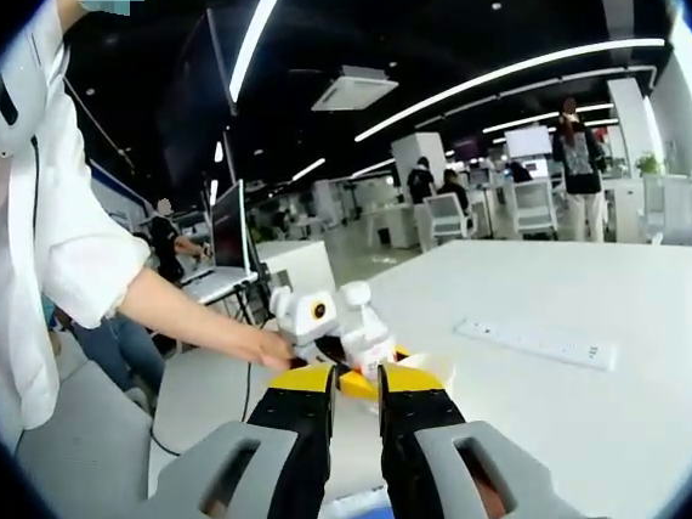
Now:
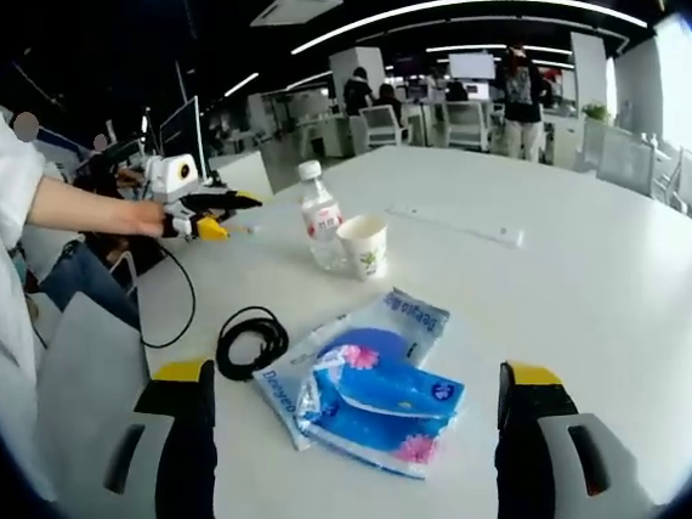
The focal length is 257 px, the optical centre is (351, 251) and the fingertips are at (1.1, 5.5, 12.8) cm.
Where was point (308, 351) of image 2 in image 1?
out of view
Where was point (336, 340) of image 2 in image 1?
[364, 517]
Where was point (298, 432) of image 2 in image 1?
out of view
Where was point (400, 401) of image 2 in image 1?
out of view
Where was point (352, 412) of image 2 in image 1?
out of view
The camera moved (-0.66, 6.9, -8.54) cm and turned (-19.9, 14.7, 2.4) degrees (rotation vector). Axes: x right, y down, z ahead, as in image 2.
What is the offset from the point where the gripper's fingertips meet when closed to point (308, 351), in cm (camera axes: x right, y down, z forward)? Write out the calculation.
Same point in image 1: out of view, so can't triangulate
Depth: about 28.1 cm
Right of the camera: about -5.0 cm
Down from the camera: about 11.7 cm
From the fingertips = (right, down, depth) - fingertips = (-5.0, 11.7, 28.1) - (1.1, 5.5, 12.8) = (-6.1, 6.2, 15.3) cm
Between the fingers? no
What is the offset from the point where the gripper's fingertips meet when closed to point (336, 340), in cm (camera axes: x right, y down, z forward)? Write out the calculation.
Same point in image 1: (364, 517)
Lens distortion: too large to triangulate
Depth: about 28.5 cm
Right of the camera: about -1.7 cm
Down from the camera: about 10.3 cm
From the fingertips = (right, down, depth) - fingertips = (-1.7, 10.3, 28.5) - (1.1, 5.5, 12.8) = (-2.8, 4.8, 15.7) cm
Between the fingers? no
